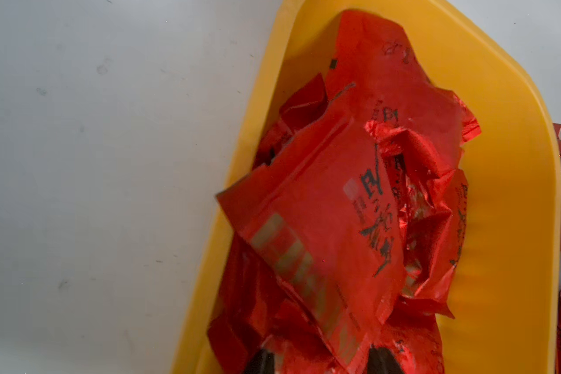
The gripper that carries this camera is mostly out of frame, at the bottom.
Measured sideways from the fingers, the position of the shallow mustard-yellow plastic storage box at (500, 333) is 9.2 centimetres to the right.
The remaining forward travel before the fingers are even with the shallow mustard-yellow plastic storage box is 4.4 centimetres.
